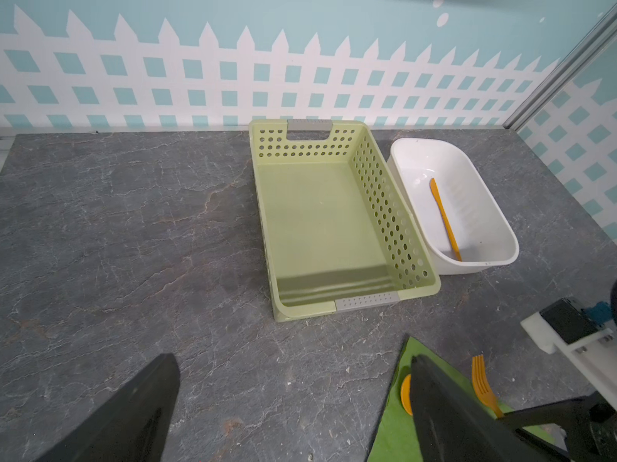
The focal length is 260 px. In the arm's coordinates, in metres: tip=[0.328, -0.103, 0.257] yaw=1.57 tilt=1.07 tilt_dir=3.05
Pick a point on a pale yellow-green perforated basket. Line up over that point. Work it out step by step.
Pale yellow-green perforated basket: pixel (318, 220)
Where the gripper would land: (254, 400)
Error right in the image ~ 0.088 m
Error up in the image ~ 0.238 m
Image right, in the arm's axes = (cos(yaw), sin(yaw)) = (cos(1.57), sin(1.57)) = (0.001, 1.000)
Image up, in the arm's axes = (-sin(yaw), cos(yaw)) = (-1.000, 0.001)
Move = error right * image right + error up * image up = 0.088 * (0.001, 1.000) + 0.238 * (-1.000, 0.001) = (-0.238, 0.088) m
Target = tip + move = (0.328, -0.103) + (-0.238, 0.088) = (0.090, -0.015) m
Distance to move = sqrt((-0.238)**2 + 0.088**2) = 0.254 m
Lined up before the move (within 0.02 m)? 0.254 >= 0.02, so no
